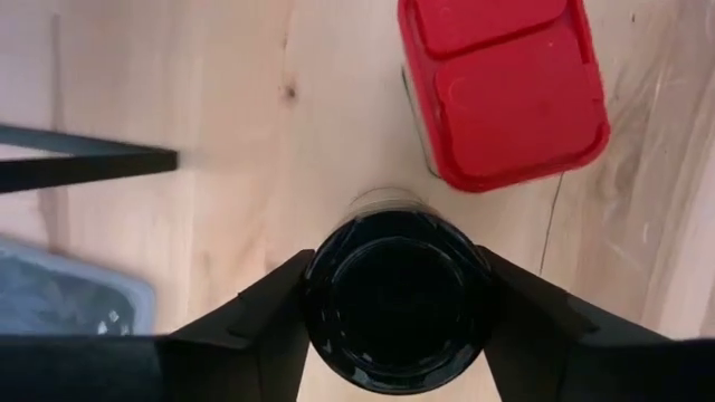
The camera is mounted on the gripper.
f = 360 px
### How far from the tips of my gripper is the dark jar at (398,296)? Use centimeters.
My estimate: 3 cm.

